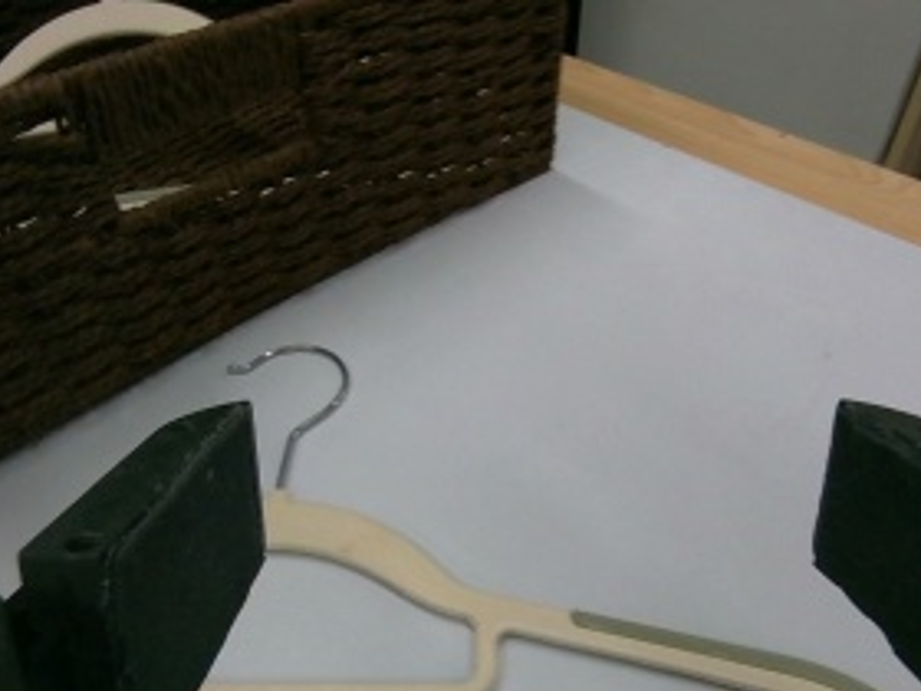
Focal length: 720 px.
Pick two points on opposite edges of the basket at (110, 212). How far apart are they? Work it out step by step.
Actual size: about 11.5 cm
Opposite edges: (59, 73), (204, 343)
Apparent size = sqrt((204 - 59)^2 + (343 - 73)^2) = 306 px
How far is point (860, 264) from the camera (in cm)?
32.7
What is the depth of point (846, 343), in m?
0.294
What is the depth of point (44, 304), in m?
0.248
